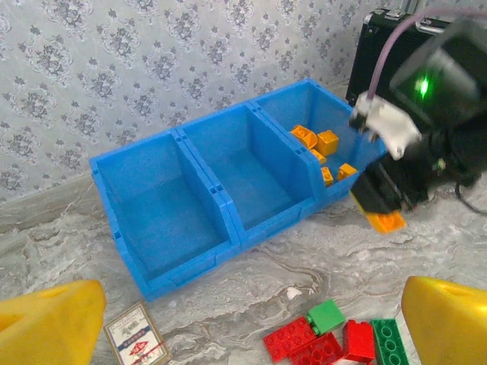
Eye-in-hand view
### Which would survive longer if the image were gradually cropped from the left: the small printed card seen at (138,344) or the smaller green brick seen at (325,317)?
the smaller green brick

### In a left-right flipped copy of this picture, which side would the smaller green brick seen at (325,317) be on relative to the small printed card seen at (138,344), right or left?
left

